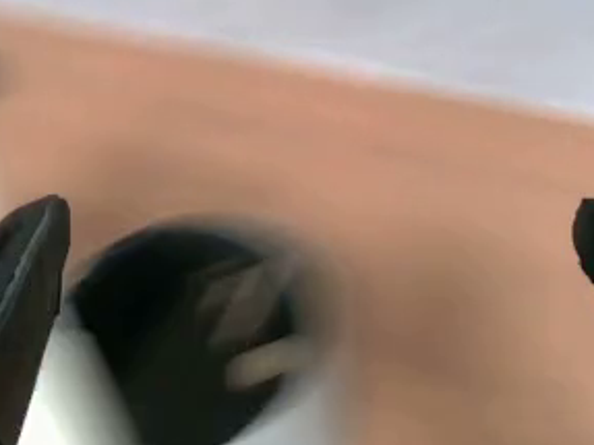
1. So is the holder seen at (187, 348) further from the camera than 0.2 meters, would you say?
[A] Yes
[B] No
[A] Yes
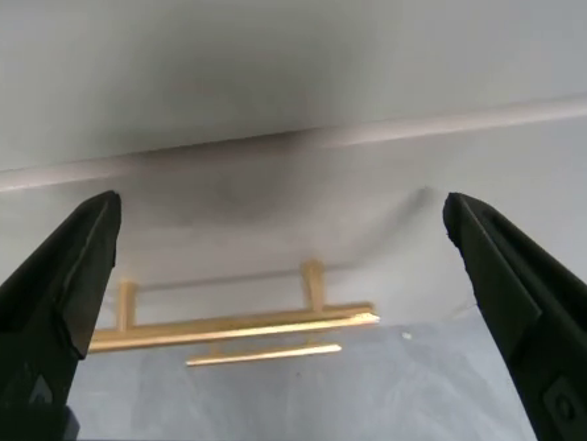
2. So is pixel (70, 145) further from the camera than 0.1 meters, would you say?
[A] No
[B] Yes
[B] Yes
